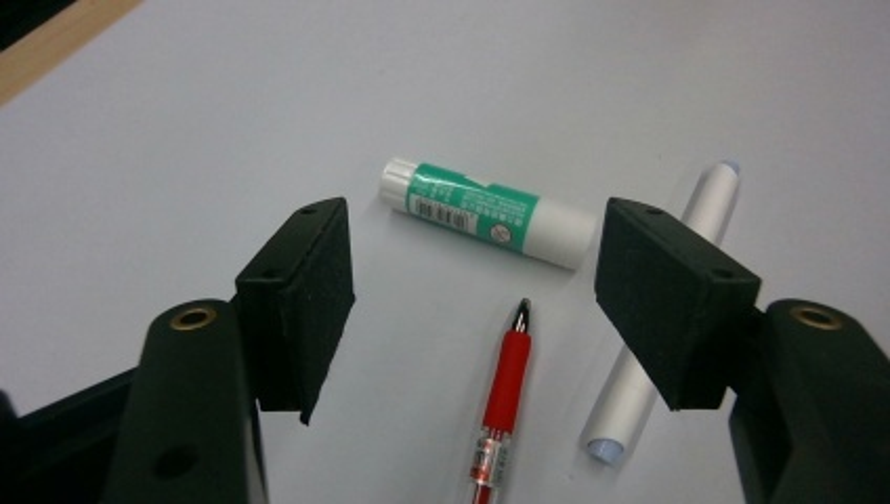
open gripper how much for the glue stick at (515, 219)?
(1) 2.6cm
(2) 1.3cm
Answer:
1
